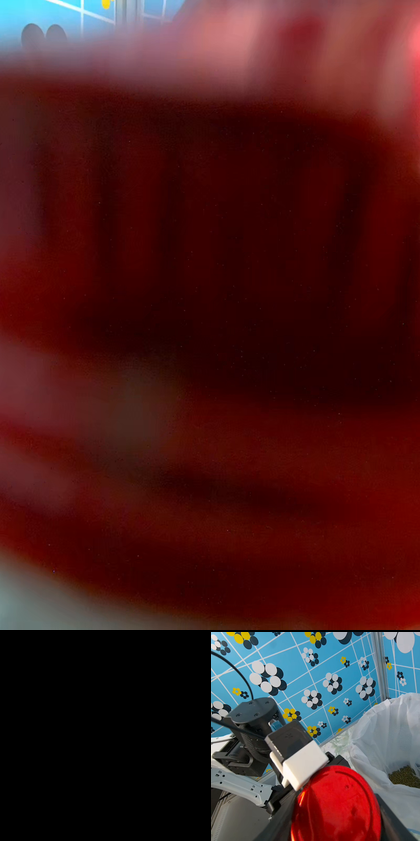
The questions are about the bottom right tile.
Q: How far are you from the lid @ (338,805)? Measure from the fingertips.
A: 2.7 centimetres
